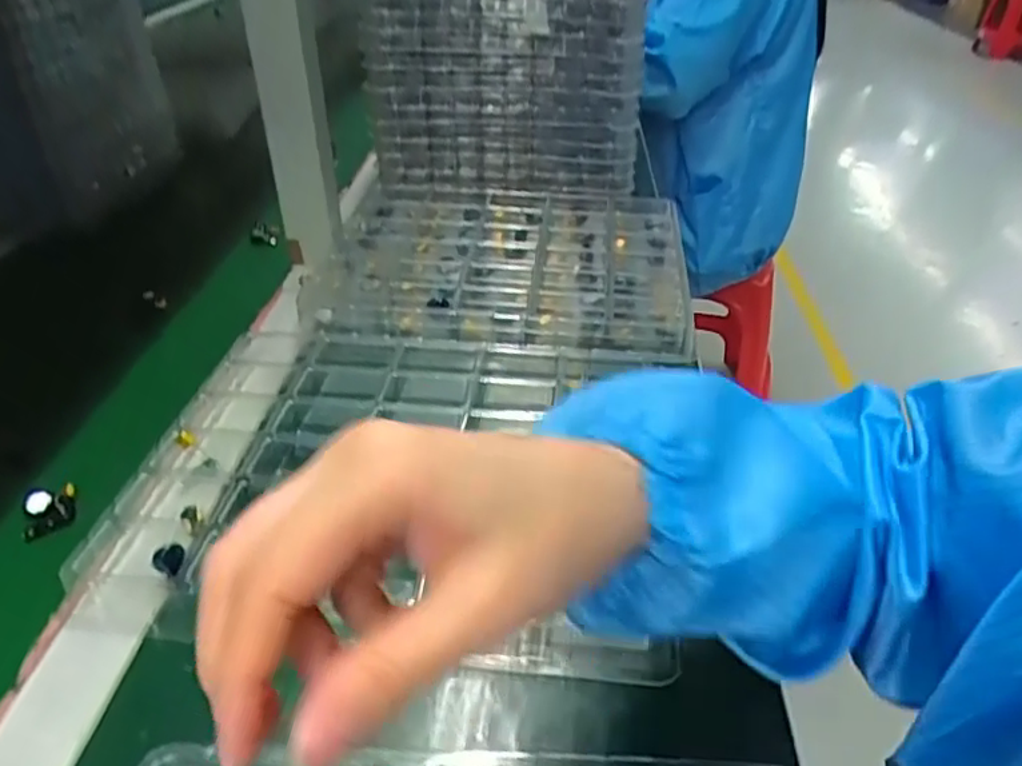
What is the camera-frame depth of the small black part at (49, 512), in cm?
44.3
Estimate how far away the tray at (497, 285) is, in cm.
67.5
